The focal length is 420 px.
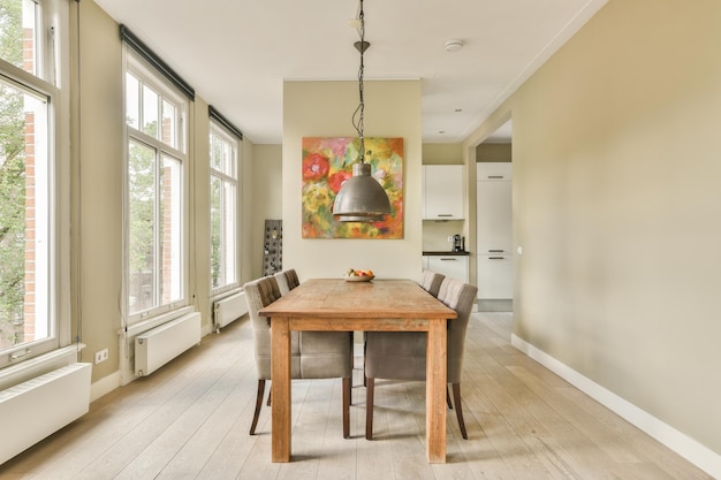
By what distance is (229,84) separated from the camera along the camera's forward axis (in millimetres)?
4621

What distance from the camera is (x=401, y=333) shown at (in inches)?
100

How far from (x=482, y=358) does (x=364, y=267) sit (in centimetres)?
149

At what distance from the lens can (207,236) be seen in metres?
5.34

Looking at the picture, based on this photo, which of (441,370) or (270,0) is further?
(270,0)

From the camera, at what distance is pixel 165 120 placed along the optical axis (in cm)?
436

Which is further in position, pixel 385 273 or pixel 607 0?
pixel 385 273

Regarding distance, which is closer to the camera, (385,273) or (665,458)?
(665,458)

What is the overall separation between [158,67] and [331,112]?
167 centimetres

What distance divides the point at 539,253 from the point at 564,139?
1111 mm

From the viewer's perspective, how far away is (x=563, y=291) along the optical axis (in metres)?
3.61

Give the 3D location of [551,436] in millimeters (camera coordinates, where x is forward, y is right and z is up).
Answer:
(2504, 1129, -1166)

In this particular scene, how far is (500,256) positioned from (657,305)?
13.5 ft

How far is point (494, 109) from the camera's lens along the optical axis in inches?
212

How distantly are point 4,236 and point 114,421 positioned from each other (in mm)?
1305

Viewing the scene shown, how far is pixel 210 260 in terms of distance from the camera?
5.39m

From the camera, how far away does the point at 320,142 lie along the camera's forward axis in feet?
14.5

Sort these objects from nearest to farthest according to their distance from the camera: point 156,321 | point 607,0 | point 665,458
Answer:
point 665,458
point 607,0
point 156,321

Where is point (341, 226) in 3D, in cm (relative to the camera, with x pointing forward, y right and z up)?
(443, -20, 14)

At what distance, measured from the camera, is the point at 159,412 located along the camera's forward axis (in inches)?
113

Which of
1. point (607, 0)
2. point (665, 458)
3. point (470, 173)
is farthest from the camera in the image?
point (470, 173)

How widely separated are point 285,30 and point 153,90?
1.56 meters

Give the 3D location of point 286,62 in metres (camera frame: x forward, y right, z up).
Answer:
(4.02, -0.71, 1.69)
